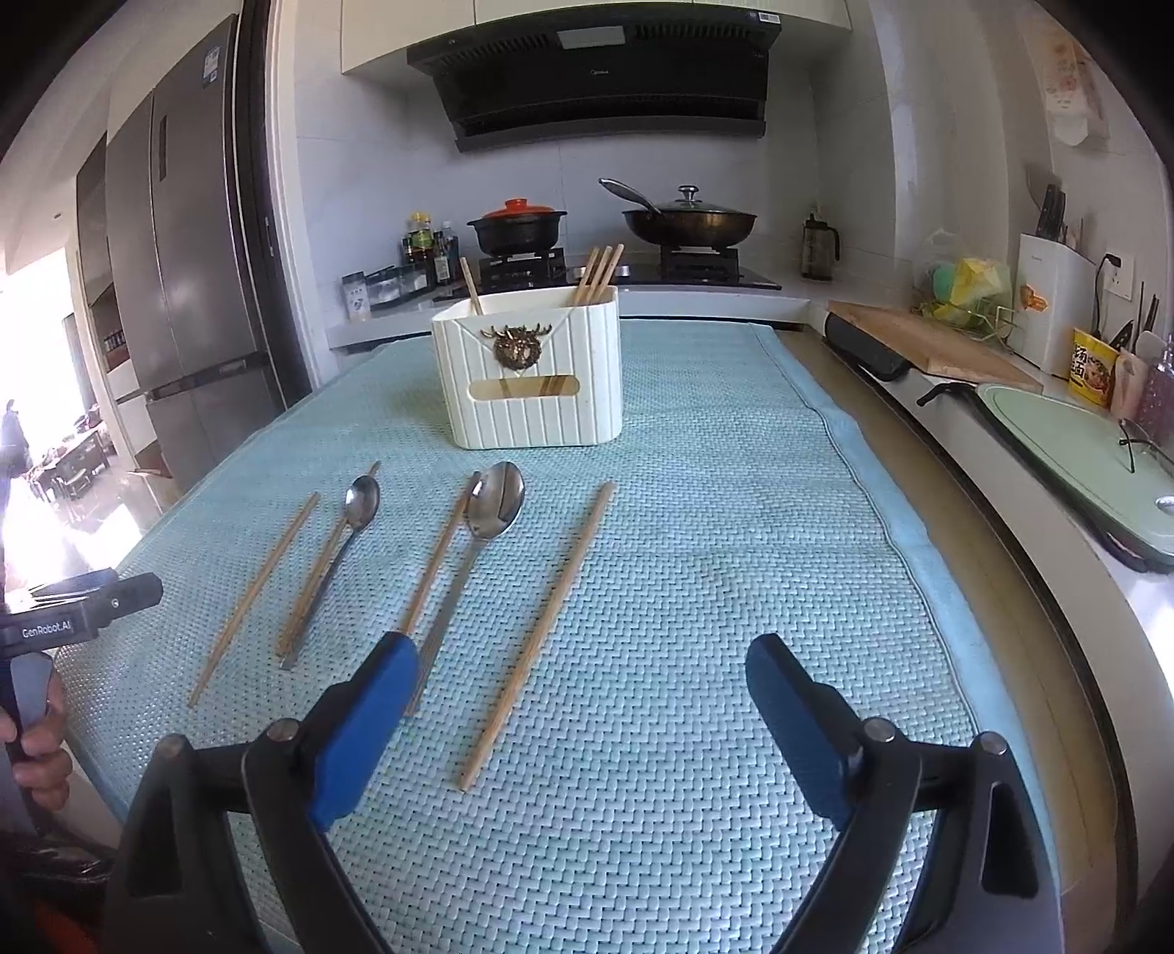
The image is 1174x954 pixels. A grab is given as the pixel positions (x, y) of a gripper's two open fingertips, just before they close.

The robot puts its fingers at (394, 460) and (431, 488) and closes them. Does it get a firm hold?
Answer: No

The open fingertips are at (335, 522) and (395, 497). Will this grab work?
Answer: Yes

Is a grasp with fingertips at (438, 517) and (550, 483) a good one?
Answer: Yes

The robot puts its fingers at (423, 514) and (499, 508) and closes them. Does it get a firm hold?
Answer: No

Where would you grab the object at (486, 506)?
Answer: [[458, 508], [536, 506]]

